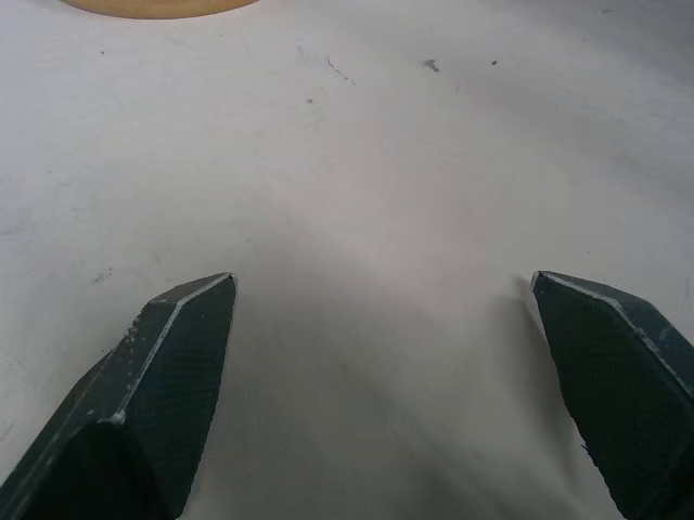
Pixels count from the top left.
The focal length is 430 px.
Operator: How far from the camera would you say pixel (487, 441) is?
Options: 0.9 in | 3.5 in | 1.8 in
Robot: 3.5 in
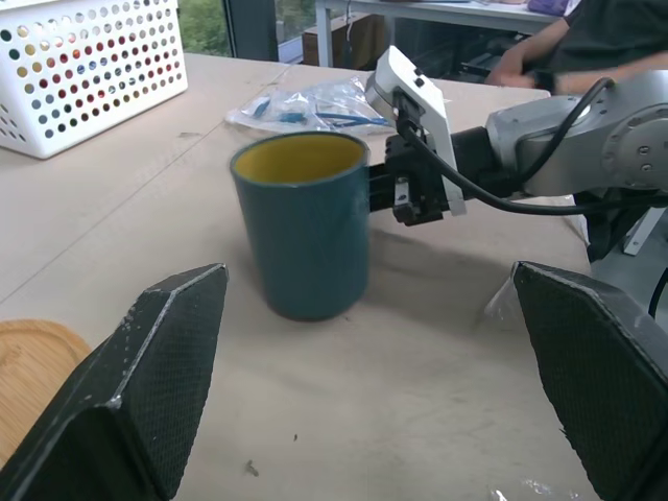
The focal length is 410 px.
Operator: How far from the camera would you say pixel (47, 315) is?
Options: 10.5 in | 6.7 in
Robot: 10.5 in
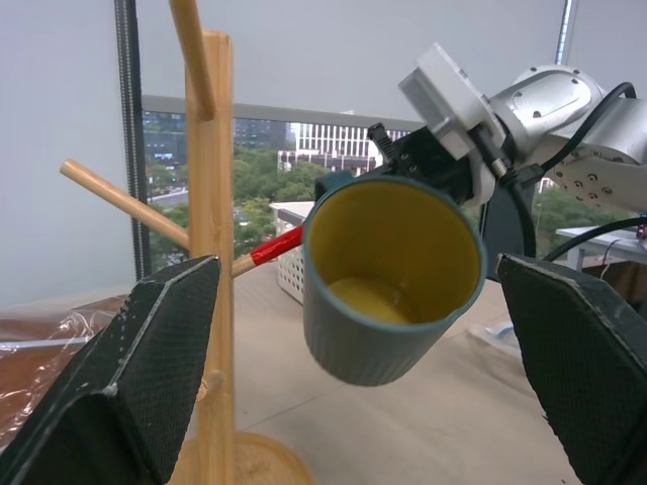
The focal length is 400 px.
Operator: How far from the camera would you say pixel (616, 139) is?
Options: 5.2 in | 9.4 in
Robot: 9.4 in
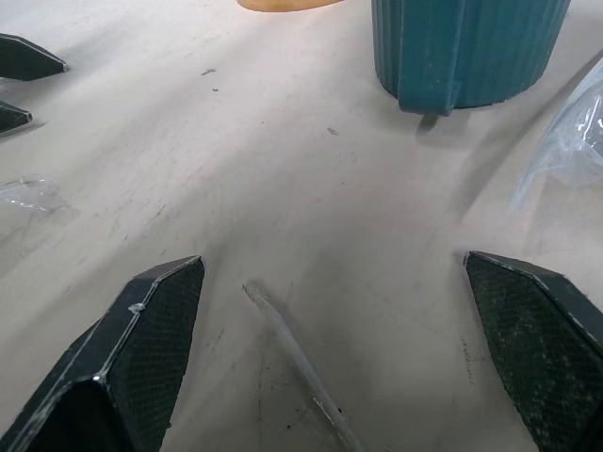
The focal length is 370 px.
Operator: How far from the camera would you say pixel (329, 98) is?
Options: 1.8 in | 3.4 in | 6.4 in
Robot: 6.4 in
